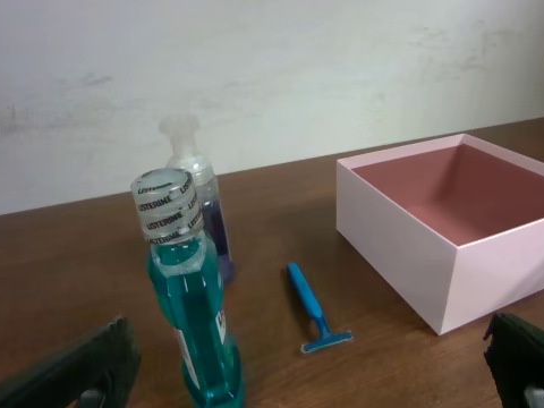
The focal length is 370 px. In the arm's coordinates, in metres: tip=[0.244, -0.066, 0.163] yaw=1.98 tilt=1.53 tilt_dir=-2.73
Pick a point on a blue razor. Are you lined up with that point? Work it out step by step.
Blue razor: pixel (329, 339)
Going straight down, the gripper lands: below the picture
Gap right in the picture ≈ 0.006 m
Gap up in the picture ≈ 0.149 m
Picture right, in the arm's axes = (cos(yaw), sin(yaw)) = (cos(1.98), sin(1.98)) = (-0.398, 0.917)
Picture up, in the arm's axes = (-sin(yaw), cos(yaw)) = (-0.917, -0.398)
Move = gap right · picture right + gap up · picture up = 0.006 · (-0.398, 0.917) + 0.149 · (-0.917, -0.398) = (-0.139, -0.054) m
Goal = tip + move = (0.244, -0.066) + (-0.139, -0.054) = (0.105, -0.120) m
Length of the move = √((-0.139)² + (-0.054)²) = 0.149 m
Lined up (within 0.02 m)? 0.149 ≥ 0.02, so no
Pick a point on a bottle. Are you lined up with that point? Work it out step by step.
Bottle: pixel (185, 275)
Going straight down, the gripper lands: below the picture
Gap right in the picture ≈ -0.068 m
Gap up in the picture ≈ 0.081 m
Picture right, in the arm's axes = (cos(yaw), sin(yaw)) = (cos(1.98), sin(1.98)) = (-0.398, 0.917)
Picture up, in the arm's axes = (-sin(yaw), cos(yaw)) = (-0.917, -0.398)
Move = gap right · picture right + gap up · picture up = -0.068 · (-0.398, 0.917) + 0.081 · (-0.917, -0.398) = (-0.047, -0.095) m
Goal = tip + move = (0.244, -0.066) + (-0.047, -0.095) = (0.197, -0.161) m
Length of the move = √((-0.047)² + (-0.095)²) = 0.106 m
Lined up (within 0.02 m)? 0.106 ≥ 0.02, so no
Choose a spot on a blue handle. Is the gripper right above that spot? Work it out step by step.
Blue handle: pixel (308, 299)
Going straight down, the gripper lands: below the picture
Gap right in the picture ≈ -0.011 m
Gap up in the picture ≈ 0.183 m
Picture right, in the arm's axes = (cos(yaw), sin(yaw)) = (cos(1.98), sin(1.98)) = (-0.398, 0.917)
Picture up, in the arm's axes = (-sin(yaw), cos(yaw)) = (-0.917, -0.398)
Move = gap right · picture right + gap up · picture up = -0.011 · (-0.398, 0.917) + 0.183 · (-0.917, -0.398) = (-0.163, -0.083) m
Goal = tip + move = (0.244, -0.066) + (-0.163, -0.083) = (0.081, -0.149) m
Length of the move = √((-0.163)² + (-0.083)²) = 0.183 m
Lined up (within 0.02 m)? 0.183 ≥ 0.02, so no
